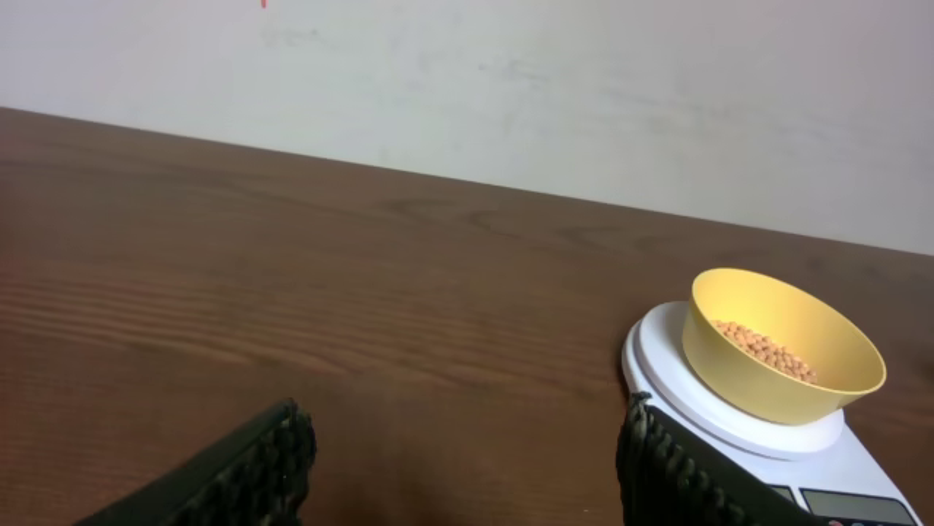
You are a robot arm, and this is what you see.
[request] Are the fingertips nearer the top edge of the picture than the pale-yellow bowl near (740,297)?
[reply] No.
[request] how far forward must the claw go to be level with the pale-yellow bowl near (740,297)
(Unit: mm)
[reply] Roughly 240 mm.
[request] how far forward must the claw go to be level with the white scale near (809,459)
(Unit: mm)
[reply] Roughly 140 mm.
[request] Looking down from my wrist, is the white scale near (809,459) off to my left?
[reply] No.
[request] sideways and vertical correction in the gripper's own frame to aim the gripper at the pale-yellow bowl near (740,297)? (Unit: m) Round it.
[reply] 0.20 m right, 0.11 m down.
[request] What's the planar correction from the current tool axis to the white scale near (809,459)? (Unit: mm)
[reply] 212 mm right, 167 mm down.
